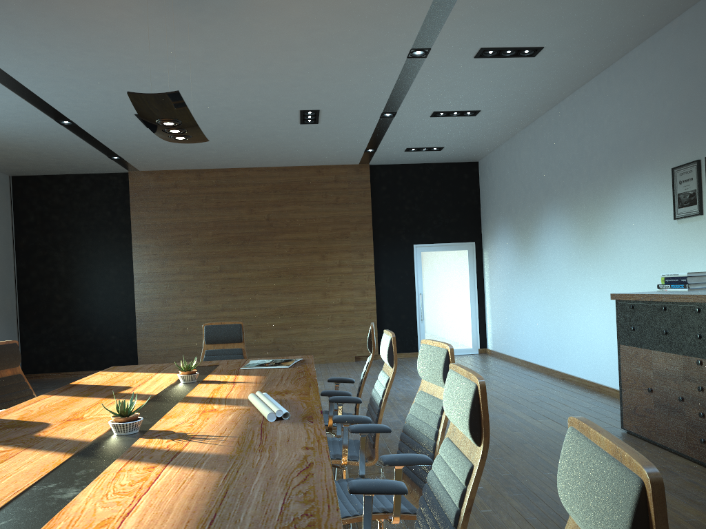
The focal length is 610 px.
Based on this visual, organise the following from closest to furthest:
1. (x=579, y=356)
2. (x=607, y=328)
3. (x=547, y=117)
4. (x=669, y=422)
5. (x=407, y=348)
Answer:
1. (x=669, y=422)
2. (x=607, y=328)
3. (x=579, y=356)
4. (x=547, y=117)
5. (x=407, y=348)

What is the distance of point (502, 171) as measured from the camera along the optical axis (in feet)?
34.2

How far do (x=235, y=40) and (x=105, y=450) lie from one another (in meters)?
4.32

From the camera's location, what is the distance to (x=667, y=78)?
575 centimetres

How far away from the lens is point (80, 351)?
440 inches

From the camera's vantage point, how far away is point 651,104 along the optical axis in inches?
237

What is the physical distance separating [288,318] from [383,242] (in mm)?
2306

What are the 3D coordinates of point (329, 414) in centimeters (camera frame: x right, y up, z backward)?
(-17, -85, -428)

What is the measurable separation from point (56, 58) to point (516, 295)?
24.1 feet

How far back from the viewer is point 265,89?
6984mm

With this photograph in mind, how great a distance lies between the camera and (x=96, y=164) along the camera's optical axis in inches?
411

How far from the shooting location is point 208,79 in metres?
6.58

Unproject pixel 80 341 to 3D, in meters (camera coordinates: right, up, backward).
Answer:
(-4.99, -0.90, -11.18)

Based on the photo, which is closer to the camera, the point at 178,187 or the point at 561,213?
the point at 561,213

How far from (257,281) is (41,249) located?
156 inches

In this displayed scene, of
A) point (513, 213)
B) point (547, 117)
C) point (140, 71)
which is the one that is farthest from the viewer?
point (513, 213)

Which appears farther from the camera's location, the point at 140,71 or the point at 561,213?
the point at 561,213

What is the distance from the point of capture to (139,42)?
18.2 ft

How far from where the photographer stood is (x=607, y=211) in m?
6.98

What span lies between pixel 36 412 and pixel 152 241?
27.1 ft

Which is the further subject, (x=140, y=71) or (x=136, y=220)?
(x=136, y=220)

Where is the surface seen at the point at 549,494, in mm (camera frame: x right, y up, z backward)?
(1274, -1305, -3952)

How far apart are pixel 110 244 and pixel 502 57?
7.90 m
